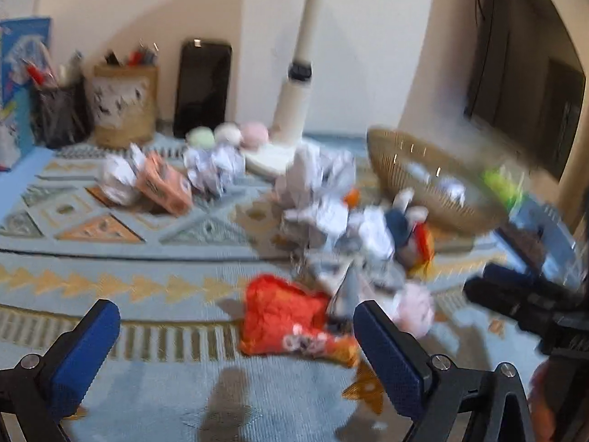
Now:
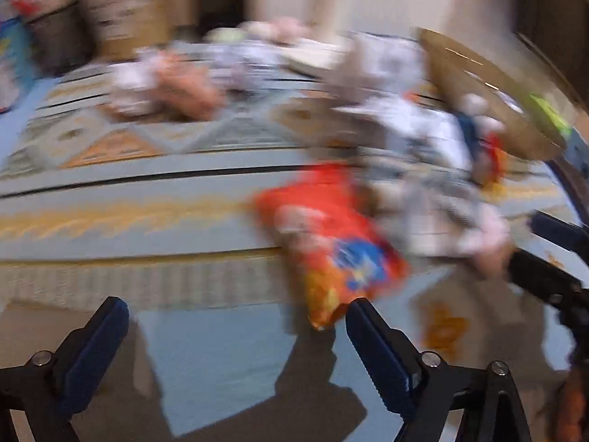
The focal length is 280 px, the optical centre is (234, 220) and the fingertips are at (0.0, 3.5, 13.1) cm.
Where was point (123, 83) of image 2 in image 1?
[114, 173]
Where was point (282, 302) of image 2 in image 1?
[235, 361]
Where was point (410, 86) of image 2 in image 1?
[345, 191]
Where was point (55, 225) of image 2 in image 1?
[50, 285]
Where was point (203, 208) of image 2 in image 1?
[172, 288]
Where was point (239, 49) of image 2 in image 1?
[211, 153]
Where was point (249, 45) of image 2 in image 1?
[220, 149]
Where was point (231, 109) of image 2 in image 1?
[199, 207]
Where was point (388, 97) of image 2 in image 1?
[325, 203]
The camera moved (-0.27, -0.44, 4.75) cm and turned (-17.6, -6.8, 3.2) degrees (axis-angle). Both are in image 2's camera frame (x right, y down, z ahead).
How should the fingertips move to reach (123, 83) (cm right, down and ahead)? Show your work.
In image 1: (114, 173)
Lens distortion: too large to triangulate
Depth ≈ 18.5 cm
Right of the camera ≈ -8.5 cm
Down from the camera ≈ -10.6 cm
Offset = (right, down, depth) - fingertips = (-8.5, -10.6, 18.5) - (0.0, 3.5, 13.1) = (-8.5, -14.1, 5.4) cm
Is that point where the fingertips would close? no
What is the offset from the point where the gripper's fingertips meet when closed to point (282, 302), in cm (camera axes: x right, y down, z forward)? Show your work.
In image 1: (235, 361)
Lens distortion: too large to triangulate
Depth ≈ 13.1 cm
Right of the camera ≈ 2.3 cm
Down from the camera ≈ 4.0 cm
Offset = (right, down, depth) - fingertips = (2.3, 4.0, 13.1) - (0.0, 3.5, 13.1) = (2.3, 0.5, 0.0) cm
Is that point where the fingertips would close? maybe
